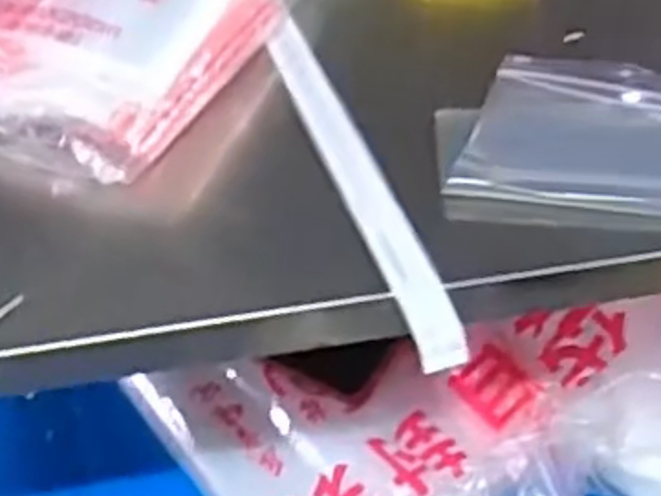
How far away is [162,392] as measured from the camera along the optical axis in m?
0.671

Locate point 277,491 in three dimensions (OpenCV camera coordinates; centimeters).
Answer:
(-3.2, 14.4, 61.8)

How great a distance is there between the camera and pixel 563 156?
575mm

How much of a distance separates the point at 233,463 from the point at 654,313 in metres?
0.300

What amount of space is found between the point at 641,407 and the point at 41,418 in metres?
0.387

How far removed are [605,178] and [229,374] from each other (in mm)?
269

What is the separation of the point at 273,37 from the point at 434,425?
0.836ft

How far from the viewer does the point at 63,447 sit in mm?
690

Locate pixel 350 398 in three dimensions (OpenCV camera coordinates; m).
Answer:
(0.013, 0.094, 0.660)

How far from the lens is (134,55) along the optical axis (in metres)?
0.578

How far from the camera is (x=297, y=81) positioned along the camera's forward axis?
636 millimetres

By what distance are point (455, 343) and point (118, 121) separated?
220 millimetres

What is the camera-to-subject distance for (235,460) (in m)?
0.638

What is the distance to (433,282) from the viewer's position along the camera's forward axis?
51.5 cm

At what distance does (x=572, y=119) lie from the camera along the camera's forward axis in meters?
0.592

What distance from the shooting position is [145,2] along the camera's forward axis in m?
0.600

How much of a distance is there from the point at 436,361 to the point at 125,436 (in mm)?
284

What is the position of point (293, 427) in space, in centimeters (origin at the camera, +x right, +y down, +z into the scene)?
(-2.3, 11.1, 64.7)
